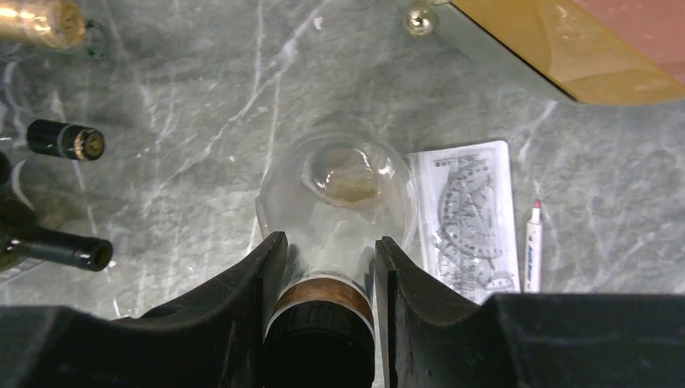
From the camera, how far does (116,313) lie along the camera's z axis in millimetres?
405

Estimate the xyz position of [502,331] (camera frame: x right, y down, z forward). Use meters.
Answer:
(0.014, 0.012, 0.033)

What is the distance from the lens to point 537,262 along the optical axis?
33.1cm

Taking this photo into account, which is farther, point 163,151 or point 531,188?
point 163,151

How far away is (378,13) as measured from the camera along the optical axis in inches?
12.10

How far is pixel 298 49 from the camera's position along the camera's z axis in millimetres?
322

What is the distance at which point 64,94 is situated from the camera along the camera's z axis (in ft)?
1.177

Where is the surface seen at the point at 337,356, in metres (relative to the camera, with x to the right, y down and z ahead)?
(-0.001, 0.039, 0.091)

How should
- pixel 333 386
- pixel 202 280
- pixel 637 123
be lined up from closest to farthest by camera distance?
pixel 333 386 < pixel 637 123 < pixel 202 280

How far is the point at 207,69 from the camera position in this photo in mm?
336

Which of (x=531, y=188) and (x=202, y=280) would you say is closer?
(x=531, y=188)

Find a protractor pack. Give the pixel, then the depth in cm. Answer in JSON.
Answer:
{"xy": [469, 217], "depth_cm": 33.0}

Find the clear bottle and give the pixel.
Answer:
(347, 178)

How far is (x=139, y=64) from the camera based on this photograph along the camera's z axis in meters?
0.343

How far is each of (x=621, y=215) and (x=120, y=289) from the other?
1.599 feet

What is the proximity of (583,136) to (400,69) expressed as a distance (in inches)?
6.35

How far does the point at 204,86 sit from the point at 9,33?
14.1cm

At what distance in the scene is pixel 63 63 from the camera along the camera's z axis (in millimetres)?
352

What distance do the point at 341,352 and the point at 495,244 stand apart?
27.7cm
